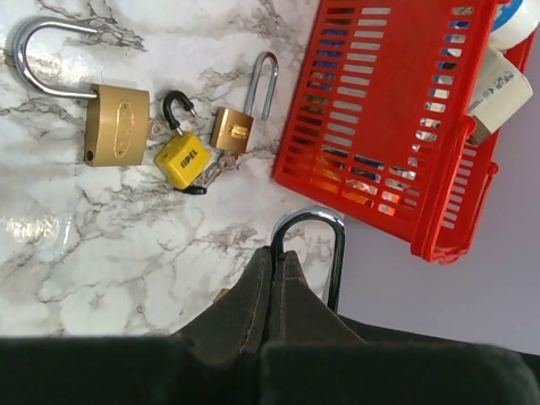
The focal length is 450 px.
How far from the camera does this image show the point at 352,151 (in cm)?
53.7

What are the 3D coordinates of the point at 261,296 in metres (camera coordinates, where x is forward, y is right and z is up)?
(0.101, -0.002, -0.021)

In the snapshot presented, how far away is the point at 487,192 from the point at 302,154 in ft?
1.133

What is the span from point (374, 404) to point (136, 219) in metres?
0.433

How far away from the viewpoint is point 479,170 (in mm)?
714

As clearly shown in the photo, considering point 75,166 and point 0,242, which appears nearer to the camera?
point 0,242

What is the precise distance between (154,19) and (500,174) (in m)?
0.638

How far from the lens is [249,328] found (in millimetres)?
83

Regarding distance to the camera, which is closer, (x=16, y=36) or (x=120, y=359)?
(x=120, y=359)

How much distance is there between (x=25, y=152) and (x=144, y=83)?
0.119 m

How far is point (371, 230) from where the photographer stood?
2.912 feet

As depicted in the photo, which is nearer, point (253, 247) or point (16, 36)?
point (16, 36)

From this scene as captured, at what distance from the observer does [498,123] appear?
64.8 centimetres

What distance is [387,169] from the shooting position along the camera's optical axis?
0.506 m

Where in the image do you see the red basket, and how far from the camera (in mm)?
(406, 92), 500 mm

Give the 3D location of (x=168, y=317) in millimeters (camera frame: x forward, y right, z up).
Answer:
(522, -117, -133)

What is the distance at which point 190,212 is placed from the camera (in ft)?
1.644

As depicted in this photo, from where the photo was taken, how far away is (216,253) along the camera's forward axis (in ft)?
1.844
